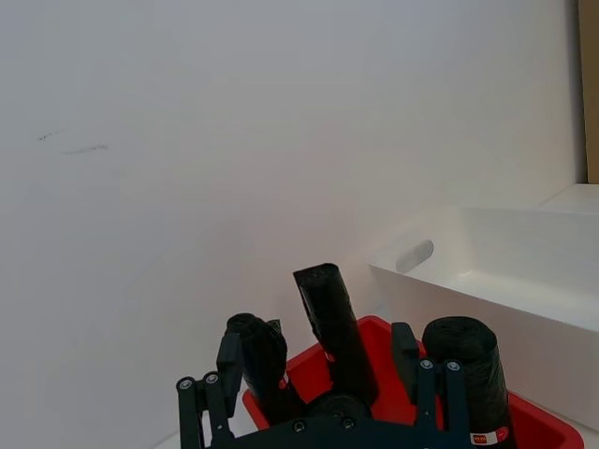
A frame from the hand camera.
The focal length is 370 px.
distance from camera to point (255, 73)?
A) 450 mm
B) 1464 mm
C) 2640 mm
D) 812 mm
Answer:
A
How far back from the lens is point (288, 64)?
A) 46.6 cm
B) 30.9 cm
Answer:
A
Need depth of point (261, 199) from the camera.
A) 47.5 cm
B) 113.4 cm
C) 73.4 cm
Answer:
A
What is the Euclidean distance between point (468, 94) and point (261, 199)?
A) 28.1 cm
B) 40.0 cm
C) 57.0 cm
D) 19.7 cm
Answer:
B
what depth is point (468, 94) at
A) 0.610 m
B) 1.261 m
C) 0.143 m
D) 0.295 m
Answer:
A
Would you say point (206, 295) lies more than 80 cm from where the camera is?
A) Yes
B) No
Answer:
B
